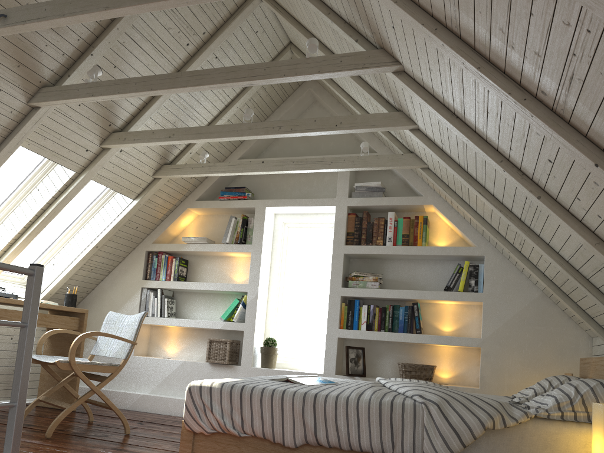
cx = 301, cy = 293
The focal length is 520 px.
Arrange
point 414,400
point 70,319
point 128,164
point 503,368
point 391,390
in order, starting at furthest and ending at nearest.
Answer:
1. point 70,319
2. point 128,164
3. point 503,368
4. point 391,390
5. point 414,400

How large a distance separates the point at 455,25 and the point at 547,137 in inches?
18.1

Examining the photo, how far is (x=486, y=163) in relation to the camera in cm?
237

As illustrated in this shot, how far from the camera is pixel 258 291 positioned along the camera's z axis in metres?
4.24

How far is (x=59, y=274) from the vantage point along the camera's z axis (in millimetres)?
4294

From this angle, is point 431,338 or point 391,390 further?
point 431,338

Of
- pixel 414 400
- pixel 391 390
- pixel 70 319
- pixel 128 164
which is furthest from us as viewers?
pixel 70 319

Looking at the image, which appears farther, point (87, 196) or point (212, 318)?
point (212, 318)

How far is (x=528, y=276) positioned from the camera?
139 inches

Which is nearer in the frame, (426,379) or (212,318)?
(426,379)

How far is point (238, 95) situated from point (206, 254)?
1.37 meters

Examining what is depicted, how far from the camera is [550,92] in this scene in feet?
4.69

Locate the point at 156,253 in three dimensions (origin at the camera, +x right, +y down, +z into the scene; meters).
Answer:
(-1.31, -0.37, 4.67)

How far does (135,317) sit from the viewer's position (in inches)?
136

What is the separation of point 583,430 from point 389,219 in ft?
8.06

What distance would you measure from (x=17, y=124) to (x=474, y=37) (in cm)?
261

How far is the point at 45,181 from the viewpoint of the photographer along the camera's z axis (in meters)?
3.63

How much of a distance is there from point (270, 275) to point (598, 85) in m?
3.37

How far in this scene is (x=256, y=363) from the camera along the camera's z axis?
4.25m

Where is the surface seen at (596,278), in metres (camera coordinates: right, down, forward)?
(1.35, -0.07, 2.37)

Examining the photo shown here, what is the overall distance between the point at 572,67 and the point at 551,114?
9.9 inches

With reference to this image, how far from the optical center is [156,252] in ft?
15.4

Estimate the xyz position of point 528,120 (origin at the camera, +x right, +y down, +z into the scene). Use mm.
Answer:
(685, -527, 1572)
